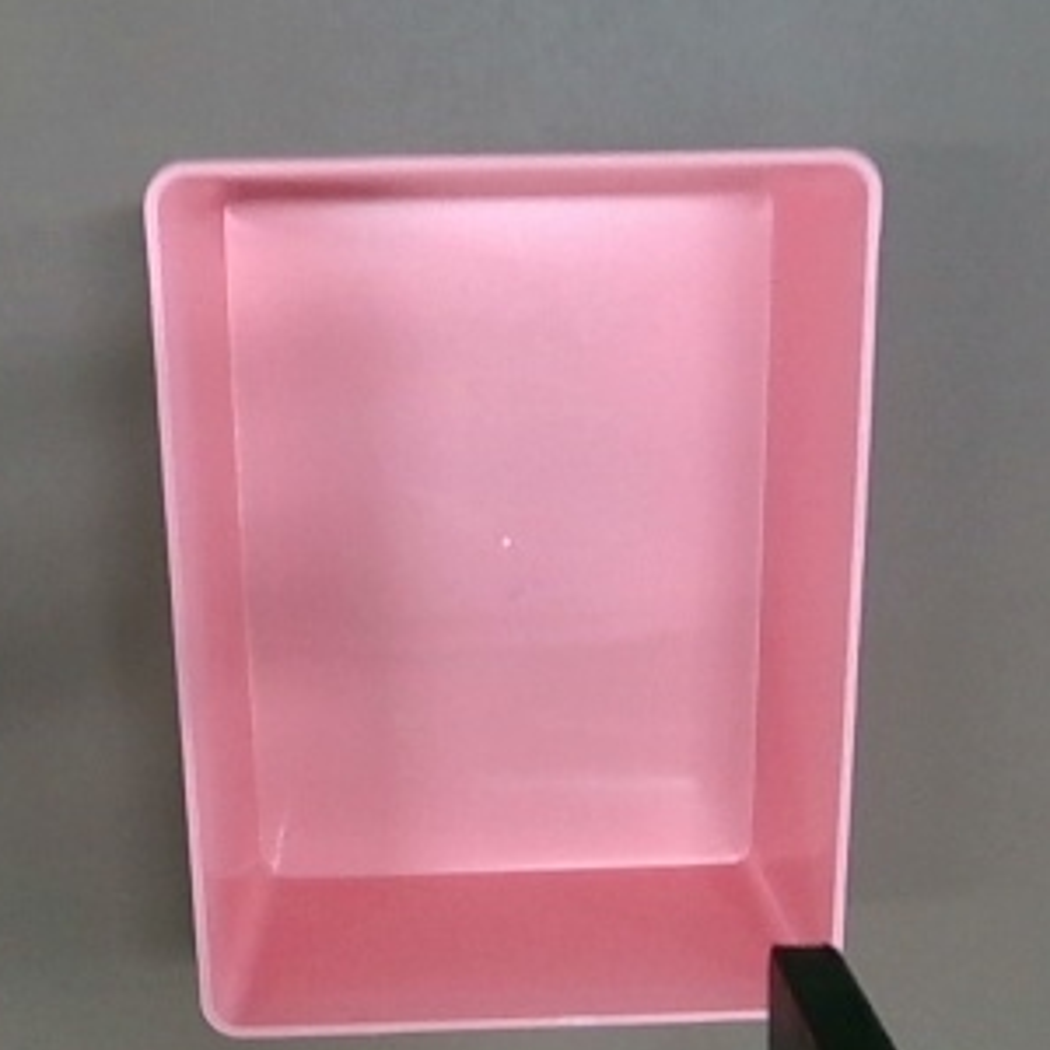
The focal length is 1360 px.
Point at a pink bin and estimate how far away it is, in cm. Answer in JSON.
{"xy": [509, 579], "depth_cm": 56.9}
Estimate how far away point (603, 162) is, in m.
0.44
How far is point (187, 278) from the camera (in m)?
0.48
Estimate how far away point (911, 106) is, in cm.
52.8
